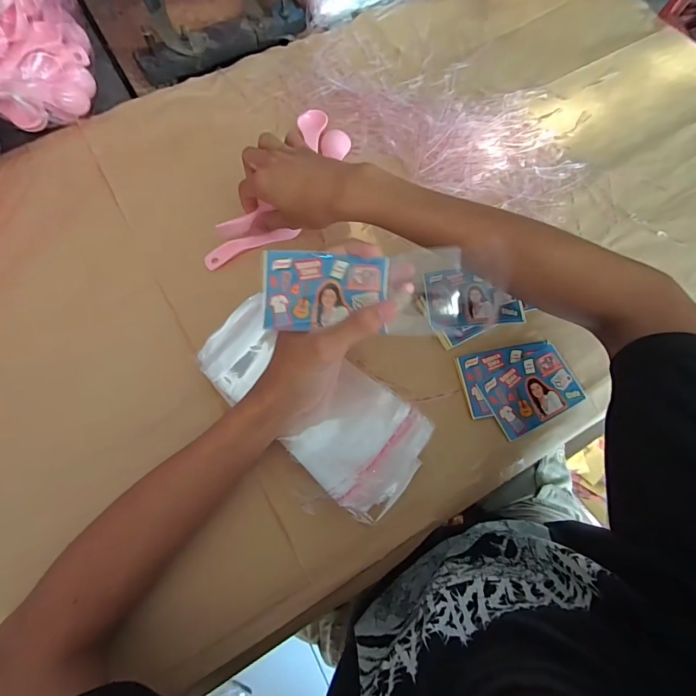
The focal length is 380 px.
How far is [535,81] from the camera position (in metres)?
0.493

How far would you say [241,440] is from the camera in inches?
11.36

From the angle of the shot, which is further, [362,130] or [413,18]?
[413,18]

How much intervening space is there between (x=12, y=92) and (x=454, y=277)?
52.3cm

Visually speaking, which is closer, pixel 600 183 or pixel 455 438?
pixel 455 438

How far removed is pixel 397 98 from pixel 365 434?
1.283ft

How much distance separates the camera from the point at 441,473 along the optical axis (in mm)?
349

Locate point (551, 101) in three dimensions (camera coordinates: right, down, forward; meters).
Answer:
(0.259, -0.313, 0.487)

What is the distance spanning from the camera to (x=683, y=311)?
0.267 m

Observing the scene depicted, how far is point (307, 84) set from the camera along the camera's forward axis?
491 mm

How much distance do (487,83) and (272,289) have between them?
0.432 metres

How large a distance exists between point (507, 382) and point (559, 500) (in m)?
0.371

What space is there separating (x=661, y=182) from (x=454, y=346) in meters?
0.334

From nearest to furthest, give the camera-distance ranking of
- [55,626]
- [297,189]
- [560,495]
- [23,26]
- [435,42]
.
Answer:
[55,626]
[297,189]
[23,26]
[435,42]
[560,495]

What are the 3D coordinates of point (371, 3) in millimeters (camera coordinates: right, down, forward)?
(34, -502, 559)

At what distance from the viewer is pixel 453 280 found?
0.387m

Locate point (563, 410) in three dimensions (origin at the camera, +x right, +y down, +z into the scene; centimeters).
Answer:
(20.0, 5.8, 35.7)

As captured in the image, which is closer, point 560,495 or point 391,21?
point 391,21

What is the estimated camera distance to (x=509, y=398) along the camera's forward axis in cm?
35.4

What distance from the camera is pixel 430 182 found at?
0.436m

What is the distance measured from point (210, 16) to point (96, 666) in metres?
0.769

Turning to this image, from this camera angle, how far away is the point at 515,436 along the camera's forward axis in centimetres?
34.8

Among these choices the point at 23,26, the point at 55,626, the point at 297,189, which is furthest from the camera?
the point at 23,26
